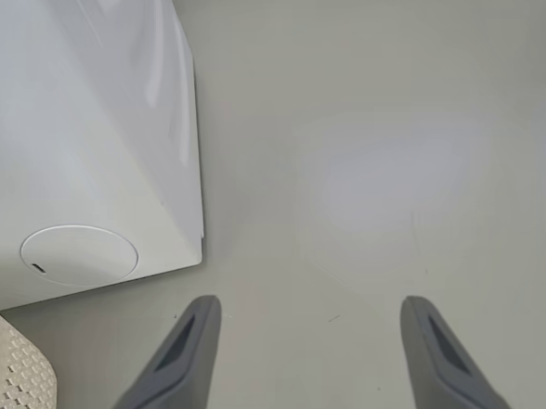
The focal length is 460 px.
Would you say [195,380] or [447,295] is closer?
[195,380]

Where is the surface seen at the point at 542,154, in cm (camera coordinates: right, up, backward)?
(30.1, 5.6, -50.2)

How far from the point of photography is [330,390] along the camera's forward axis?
1.284 feet

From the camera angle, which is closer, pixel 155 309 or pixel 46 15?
pixel 46 15

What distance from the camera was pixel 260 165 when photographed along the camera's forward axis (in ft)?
1.92

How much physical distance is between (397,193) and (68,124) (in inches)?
13.31

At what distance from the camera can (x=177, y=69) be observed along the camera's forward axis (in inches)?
22.81

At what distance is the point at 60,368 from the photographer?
0.46 metres

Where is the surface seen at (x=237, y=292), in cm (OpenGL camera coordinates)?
(-3.7, -9.2, -47.6)

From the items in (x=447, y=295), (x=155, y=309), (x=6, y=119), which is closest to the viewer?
(x=6, y=119)

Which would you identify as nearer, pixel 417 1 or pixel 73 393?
pixel 73 393

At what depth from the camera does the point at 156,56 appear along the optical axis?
490 mm

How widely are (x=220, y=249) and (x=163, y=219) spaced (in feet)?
0.35

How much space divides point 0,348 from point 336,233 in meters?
0.32

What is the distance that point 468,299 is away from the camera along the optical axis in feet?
1.36

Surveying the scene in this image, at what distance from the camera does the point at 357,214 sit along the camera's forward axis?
1.659 feet

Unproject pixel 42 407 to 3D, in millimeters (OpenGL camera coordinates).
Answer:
(-206, -182, -406)

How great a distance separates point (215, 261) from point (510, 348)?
30.2 cm

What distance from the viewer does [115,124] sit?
33.6cm

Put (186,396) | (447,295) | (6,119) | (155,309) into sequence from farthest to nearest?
(155,309) → (447,295) → (6,119) → (186,396)

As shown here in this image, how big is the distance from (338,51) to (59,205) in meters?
0.47

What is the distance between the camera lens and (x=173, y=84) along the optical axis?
536 millimetres

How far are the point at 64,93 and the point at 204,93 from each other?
0.40 metres
